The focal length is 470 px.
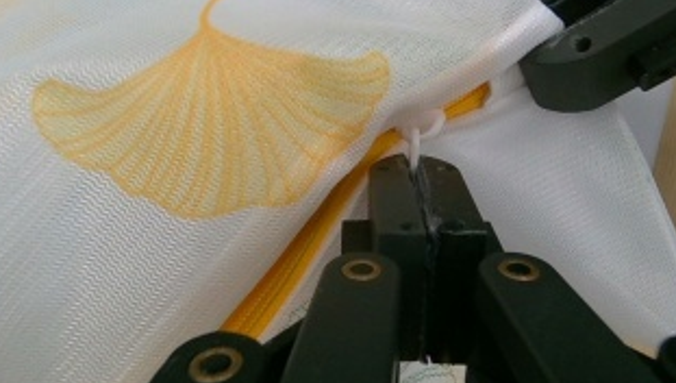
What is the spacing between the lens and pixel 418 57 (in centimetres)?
8.2

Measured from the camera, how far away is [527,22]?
83 millimetres

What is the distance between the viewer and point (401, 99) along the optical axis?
3.23 inches

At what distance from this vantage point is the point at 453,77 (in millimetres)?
81

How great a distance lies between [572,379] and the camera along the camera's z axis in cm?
4.1

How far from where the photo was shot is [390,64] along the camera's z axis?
8.3 cm

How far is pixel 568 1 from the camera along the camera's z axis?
0.10 meters

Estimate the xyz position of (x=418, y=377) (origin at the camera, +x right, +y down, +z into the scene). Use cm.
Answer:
(2.1, 4.7, 11.8)

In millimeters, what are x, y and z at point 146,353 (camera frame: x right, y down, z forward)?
(-30, 25, 75)

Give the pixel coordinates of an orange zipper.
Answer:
[301,249]

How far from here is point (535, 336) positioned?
4.7 cm
